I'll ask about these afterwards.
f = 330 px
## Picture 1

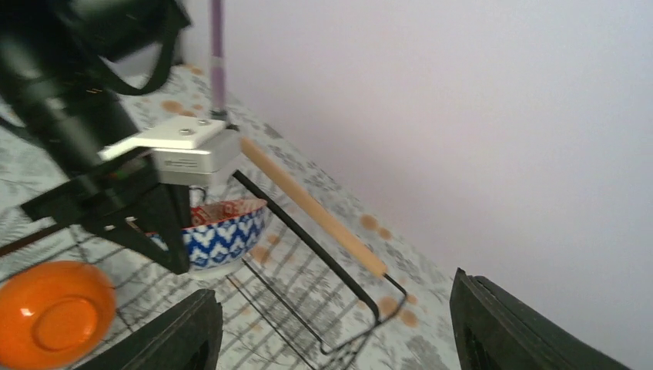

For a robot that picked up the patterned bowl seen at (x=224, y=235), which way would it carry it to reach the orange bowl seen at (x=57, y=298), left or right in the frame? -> Left
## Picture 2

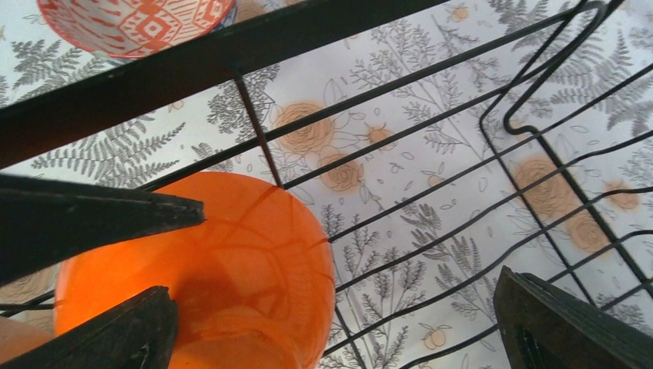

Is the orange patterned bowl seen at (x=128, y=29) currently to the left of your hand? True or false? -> True
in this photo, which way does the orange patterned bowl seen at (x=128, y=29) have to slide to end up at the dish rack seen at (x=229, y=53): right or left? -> Right
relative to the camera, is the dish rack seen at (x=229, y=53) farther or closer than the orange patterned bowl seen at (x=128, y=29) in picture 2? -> Closer
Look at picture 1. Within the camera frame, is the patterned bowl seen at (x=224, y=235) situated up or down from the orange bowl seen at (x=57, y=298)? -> Up
